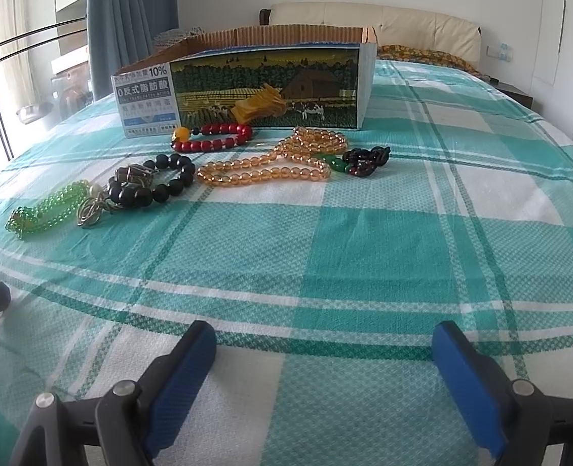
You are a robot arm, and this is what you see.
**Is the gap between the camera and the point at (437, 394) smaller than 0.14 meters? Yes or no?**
Yes

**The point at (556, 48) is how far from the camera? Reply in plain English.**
It's about 1.447 meters away.

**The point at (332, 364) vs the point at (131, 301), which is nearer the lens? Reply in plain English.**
The point at (332, 364).

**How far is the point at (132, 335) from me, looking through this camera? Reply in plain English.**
0.124 meters from the camera.

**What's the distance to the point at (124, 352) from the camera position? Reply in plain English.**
I'd estimate 0.116 meters.

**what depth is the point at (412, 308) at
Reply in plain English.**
0.125 meters or so.

